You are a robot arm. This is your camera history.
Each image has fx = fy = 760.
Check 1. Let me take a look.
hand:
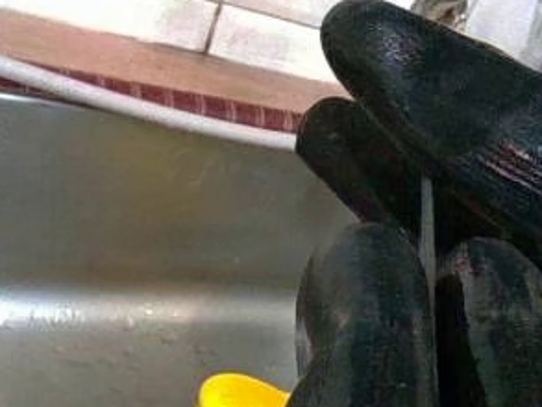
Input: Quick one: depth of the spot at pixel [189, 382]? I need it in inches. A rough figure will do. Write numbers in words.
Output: nineteen inches
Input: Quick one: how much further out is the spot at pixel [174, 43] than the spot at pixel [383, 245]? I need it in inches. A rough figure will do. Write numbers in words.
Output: sixteen inches
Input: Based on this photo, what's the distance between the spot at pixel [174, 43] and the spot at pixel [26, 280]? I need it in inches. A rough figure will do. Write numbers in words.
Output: seven inches
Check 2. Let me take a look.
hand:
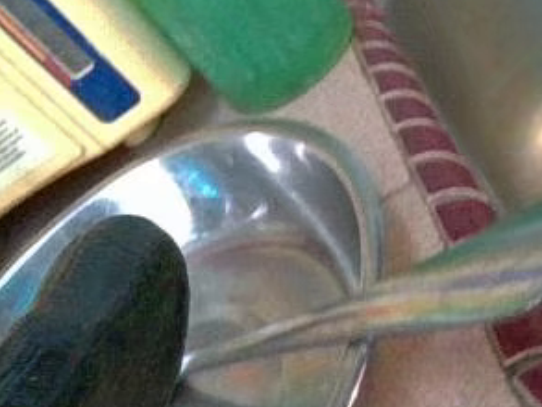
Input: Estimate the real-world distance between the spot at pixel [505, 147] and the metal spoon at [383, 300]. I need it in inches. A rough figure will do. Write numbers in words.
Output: nine inches
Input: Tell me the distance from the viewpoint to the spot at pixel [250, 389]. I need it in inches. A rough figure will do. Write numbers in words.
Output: seven inches
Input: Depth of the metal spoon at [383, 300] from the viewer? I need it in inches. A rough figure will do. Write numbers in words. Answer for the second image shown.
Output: six inches
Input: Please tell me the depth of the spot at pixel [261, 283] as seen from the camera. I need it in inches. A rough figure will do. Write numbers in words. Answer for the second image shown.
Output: eight inches
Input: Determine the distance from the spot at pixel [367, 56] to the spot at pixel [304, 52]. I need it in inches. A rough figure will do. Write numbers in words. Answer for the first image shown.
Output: sixteen inches
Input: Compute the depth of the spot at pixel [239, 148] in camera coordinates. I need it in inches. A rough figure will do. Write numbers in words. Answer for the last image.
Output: eight inches
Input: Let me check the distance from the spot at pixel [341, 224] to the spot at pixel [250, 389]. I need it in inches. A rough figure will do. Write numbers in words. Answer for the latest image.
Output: two inches
